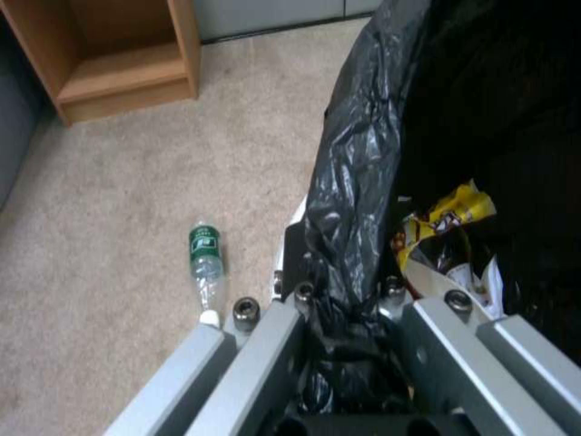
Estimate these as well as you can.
Query: Let me know the depth of the surface at [28, 246]. Spell it out.
Result: Sixty-two centimetres
Query: Camera-to-surface at [281, 157] range? Spell it out.
Result: Seventy centimetres
Query: Report the depth value at the surface at [25, 405]. Spell it out.
Result: Forty-four centimetres
Query: From the camera, how far is the surface at [233, 237]? Spell it out.
Result: Fifty-eight centimetres
Query: How far is the surface at [362, 137] from where the picture was taken? Spell it out.
Result: Ten centimetres
Query: How far away from the viewer does the surface at [478, 269] sit? Spell it out.
Result: Twenty-five centimetres
Query: I want to know how far the surface at [126, 202] is from the camera. Spell it out.
Result: Sixty-seven centimetres
